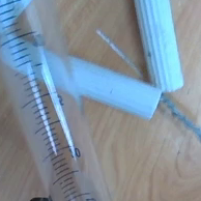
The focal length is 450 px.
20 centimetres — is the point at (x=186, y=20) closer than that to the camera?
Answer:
yep
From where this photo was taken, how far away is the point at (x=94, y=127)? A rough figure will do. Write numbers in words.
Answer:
sixteen centimetres
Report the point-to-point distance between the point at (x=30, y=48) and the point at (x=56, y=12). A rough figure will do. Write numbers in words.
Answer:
two centimetres
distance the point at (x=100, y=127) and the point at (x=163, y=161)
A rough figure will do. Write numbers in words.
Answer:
three centimetres
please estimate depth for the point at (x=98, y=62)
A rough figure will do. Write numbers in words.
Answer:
fifteen centimetres
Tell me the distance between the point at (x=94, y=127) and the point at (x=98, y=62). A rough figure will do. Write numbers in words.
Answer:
two centimetres
